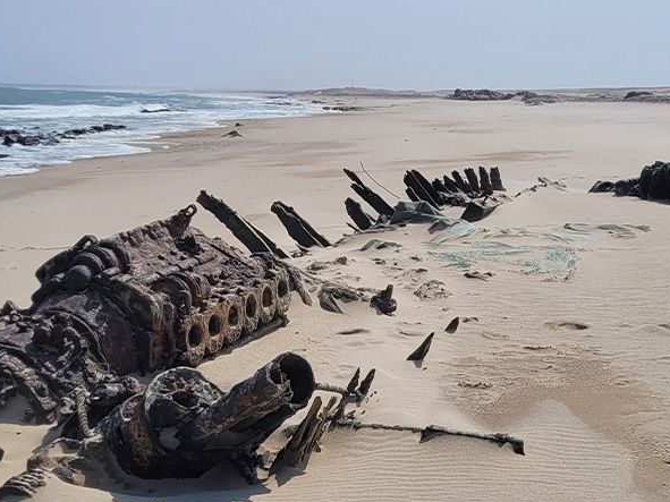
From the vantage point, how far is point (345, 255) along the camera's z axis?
9665 mm

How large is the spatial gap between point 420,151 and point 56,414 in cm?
1992

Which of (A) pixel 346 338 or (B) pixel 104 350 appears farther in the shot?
(A) pixel 346 338

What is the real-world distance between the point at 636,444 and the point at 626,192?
969 cm

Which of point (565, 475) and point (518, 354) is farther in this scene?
point (518, 354)

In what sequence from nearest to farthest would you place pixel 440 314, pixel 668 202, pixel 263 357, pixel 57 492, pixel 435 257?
pixel 57 492 < pixel 263 357 < pixel 440 314 < pixel 435 257 < pixel 668 202

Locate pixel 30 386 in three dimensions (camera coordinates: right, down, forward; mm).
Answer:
(-1858, 828, 4717)

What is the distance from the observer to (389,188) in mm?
17048

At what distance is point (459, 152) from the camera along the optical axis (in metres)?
23.2

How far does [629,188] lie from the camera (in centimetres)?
1363

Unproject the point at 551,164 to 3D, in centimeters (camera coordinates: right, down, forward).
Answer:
(509, -202, 1927)

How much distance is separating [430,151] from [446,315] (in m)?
16.8

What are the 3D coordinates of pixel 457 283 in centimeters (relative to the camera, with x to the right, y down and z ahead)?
(127, 35, 842)

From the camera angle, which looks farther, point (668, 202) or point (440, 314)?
point (668, 202)

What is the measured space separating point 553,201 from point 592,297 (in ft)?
17.8

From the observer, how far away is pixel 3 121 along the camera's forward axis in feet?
136

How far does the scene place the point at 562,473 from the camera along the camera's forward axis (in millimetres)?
4309

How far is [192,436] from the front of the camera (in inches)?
154

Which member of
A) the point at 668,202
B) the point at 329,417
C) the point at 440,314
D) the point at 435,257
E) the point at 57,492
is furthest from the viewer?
the point at 668,202

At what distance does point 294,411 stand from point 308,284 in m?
4.01

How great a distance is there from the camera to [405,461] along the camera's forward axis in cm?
441

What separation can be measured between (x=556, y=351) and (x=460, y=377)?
38.5 inches

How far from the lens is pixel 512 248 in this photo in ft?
31.5
